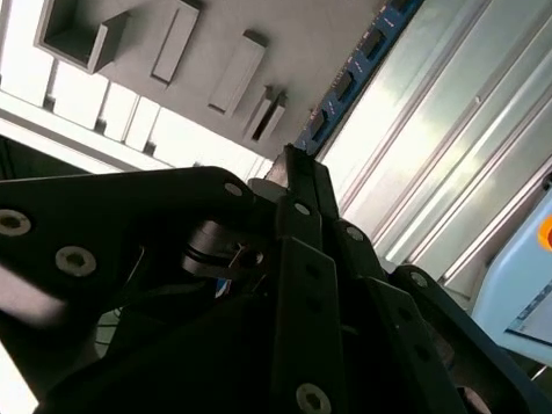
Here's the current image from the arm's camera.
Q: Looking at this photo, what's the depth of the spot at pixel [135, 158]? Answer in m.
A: 0.359
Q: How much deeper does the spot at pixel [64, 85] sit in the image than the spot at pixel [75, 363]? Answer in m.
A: 0.260
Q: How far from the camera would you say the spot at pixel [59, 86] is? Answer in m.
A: 0.331
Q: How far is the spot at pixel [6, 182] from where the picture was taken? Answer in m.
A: 0.078
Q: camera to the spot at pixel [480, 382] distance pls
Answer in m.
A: 0.100
